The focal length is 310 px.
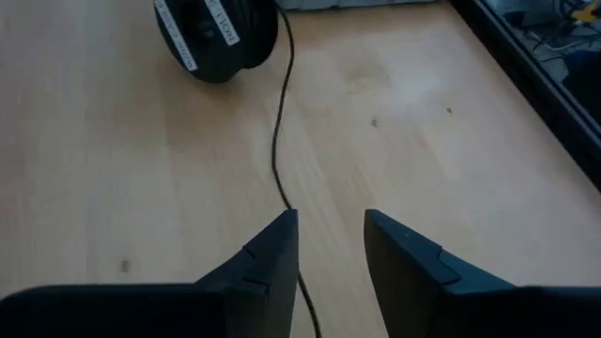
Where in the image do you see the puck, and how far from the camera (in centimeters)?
(217, 37), 16.8 centimeters

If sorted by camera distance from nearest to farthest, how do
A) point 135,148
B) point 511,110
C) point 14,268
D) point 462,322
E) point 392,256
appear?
point 462,322 → point 392,256 → point 14,268 → point 135,148 → point 511,110

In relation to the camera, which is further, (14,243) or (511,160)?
(511,160)

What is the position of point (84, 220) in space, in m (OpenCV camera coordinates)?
(-0.110, 0.025, 0.152)

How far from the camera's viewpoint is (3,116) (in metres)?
0.17

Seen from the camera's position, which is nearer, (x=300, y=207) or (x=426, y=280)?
(x=426, y=280)

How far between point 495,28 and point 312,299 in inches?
12.05

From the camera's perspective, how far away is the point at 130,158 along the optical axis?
0.567 feet

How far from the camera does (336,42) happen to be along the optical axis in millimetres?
259

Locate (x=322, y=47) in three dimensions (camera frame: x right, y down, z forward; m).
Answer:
(0.017, -0.103, 0.253)

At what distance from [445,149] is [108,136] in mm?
225

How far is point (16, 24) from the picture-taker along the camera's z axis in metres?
0.20

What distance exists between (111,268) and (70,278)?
17 mm

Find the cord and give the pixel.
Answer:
(275, 141)

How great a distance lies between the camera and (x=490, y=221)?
203mm

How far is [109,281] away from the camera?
0.465 ft

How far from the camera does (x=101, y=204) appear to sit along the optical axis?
0.517 ft

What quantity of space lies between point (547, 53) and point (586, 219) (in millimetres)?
2078

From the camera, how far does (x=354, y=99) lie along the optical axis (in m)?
0.23
